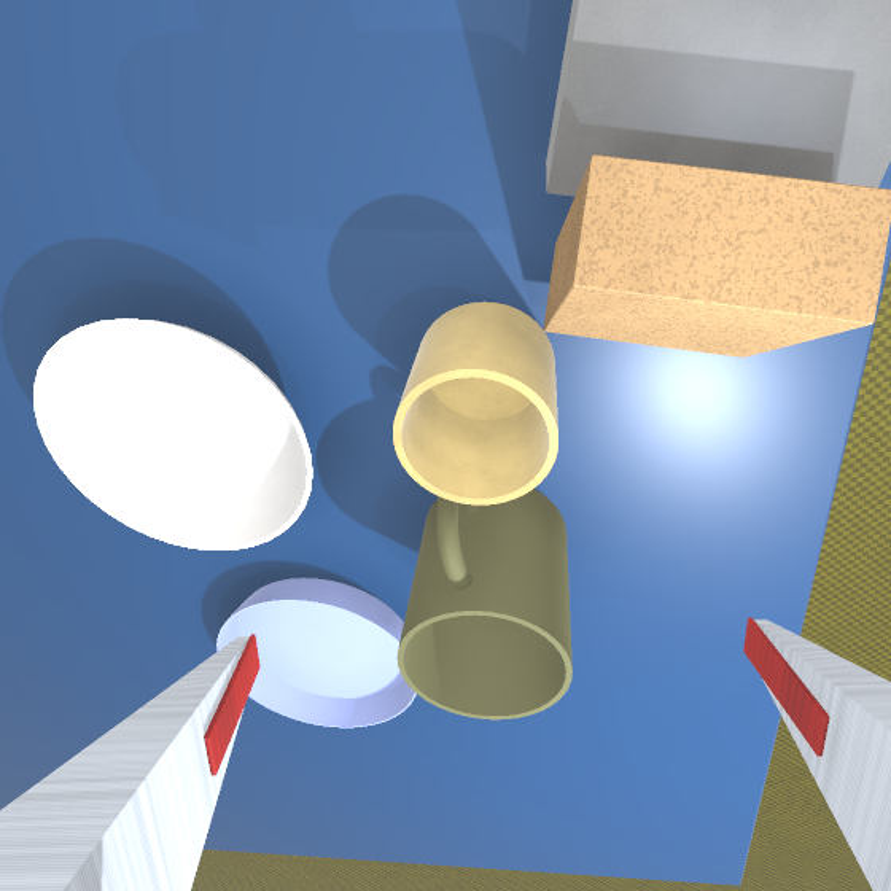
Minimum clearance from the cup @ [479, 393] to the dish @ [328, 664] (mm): 150
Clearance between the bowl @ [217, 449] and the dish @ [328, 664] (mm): 56
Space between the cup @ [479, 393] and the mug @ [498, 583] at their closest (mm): 5
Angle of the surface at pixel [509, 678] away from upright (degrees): 0
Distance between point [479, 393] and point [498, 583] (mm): 96
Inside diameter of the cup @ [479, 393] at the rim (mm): 62
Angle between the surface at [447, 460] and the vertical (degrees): 0
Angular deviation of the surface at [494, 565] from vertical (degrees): 0
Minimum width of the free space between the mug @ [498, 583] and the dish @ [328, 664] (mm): 53
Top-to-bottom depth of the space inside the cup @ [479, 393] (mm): 64
